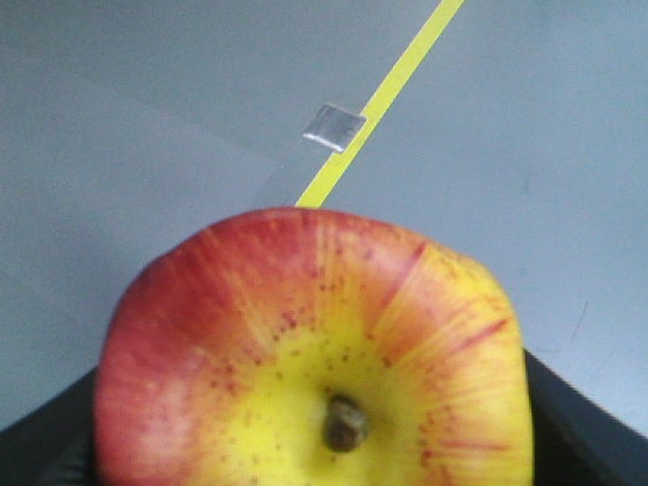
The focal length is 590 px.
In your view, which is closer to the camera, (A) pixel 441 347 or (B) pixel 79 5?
(A) pixel 441 347

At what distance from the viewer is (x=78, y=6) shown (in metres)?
1.784

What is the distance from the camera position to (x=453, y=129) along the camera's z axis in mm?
1339

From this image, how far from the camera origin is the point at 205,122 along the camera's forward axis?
1.476m

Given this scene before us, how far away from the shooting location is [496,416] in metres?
0.086

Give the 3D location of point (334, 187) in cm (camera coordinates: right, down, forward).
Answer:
(2.3, -12.5, 131.7)

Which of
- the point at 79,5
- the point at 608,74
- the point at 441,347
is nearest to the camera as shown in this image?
the point at 441,347

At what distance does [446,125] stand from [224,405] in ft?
4.357

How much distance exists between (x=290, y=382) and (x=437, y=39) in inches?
59.82

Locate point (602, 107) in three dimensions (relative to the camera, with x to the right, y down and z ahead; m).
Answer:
(0.616, -0.300, 1.301)

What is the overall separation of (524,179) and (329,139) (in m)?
0.449

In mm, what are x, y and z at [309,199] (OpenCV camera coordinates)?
(-33, -96, 1293)

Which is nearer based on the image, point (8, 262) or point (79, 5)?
point (8, 262)

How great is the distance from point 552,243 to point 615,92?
1.381ft

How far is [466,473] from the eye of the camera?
8.4cm

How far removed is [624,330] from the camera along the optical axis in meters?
1.070

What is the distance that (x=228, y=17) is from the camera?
1.656m

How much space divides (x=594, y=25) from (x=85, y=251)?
131.8 centimetres

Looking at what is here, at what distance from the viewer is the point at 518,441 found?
0.087m

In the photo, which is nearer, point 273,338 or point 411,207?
point 273,338

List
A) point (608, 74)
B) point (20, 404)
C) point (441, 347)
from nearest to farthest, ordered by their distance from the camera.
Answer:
point (441, 347)
point (20, 404)
point (608, 74)

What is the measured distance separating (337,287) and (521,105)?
1.366 meters

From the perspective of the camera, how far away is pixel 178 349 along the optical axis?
0.088m
